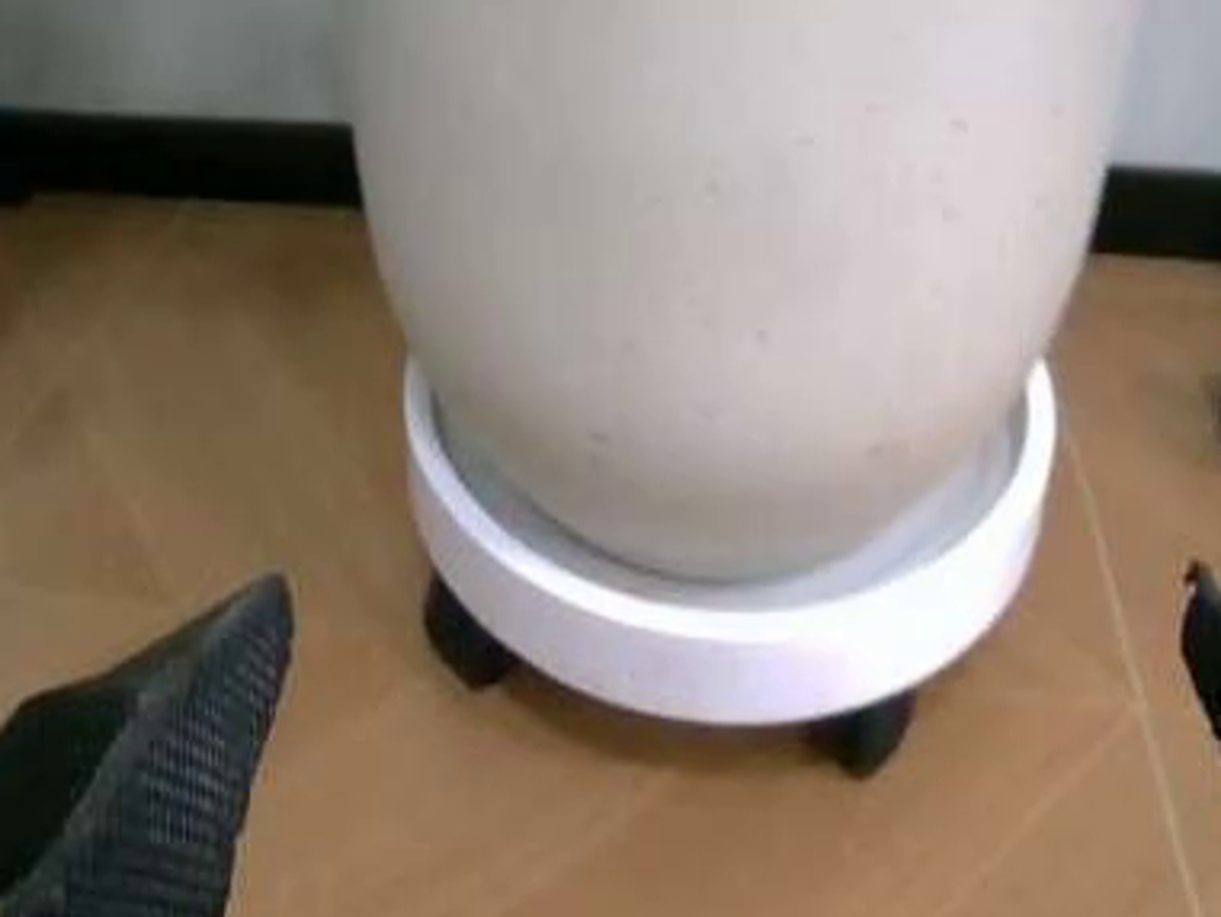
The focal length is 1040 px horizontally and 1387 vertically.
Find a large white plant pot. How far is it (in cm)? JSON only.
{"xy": [738, 104], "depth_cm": 37.1}
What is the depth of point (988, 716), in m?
0.613
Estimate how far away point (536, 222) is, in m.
0.419
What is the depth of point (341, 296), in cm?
89.6
